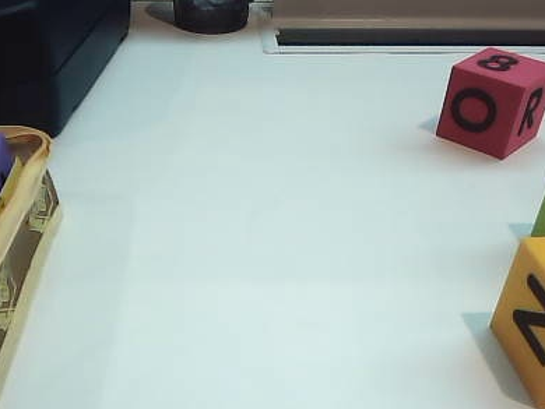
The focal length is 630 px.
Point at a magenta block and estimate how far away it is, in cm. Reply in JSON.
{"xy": [499, 88], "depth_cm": 40.2}
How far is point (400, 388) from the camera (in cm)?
26.6
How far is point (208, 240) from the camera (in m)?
0.347
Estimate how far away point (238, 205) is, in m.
0.376
